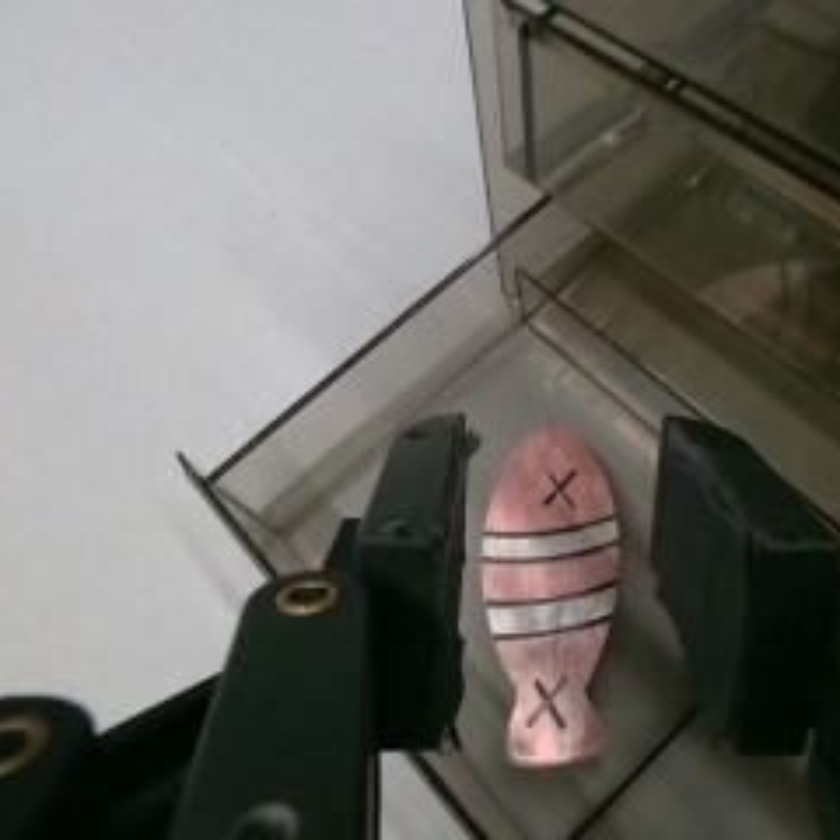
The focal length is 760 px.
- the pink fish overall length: 0.052 m.
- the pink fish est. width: 0.019 m.
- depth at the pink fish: 0.118 m.
